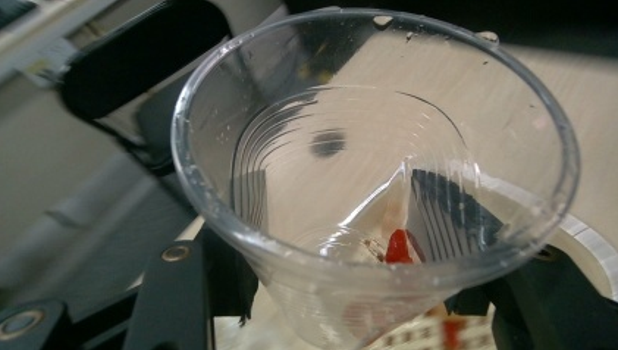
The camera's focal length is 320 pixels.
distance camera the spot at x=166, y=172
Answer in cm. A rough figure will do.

Approximately 97 centimetres.

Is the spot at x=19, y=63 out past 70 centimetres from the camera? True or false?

True

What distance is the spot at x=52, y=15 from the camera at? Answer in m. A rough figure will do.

It's roughly 1.04 metres from the lens.

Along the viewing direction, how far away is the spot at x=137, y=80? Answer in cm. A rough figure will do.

It's 77 centimetres away.

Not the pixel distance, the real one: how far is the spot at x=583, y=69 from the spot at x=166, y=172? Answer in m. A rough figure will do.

Looks like 0.97 metres.

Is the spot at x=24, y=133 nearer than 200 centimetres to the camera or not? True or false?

True

